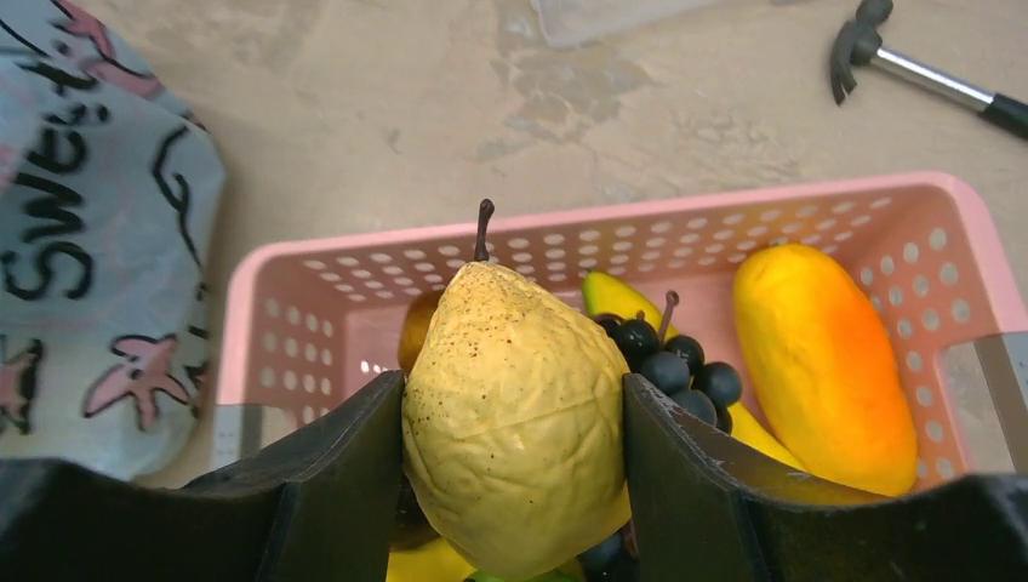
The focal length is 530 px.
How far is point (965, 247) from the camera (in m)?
0.194
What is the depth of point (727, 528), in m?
0.074
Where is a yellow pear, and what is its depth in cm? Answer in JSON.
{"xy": [509, 364], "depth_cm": 12.1}
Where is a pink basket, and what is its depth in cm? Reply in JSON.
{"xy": [679, 204], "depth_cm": 20.7}
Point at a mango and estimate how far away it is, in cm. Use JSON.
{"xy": [824, 364], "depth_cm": 21.0}
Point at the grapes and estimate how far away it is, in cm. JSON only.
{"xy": [679, 364], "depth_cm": 19.7}
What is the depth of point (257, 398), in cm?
21.1
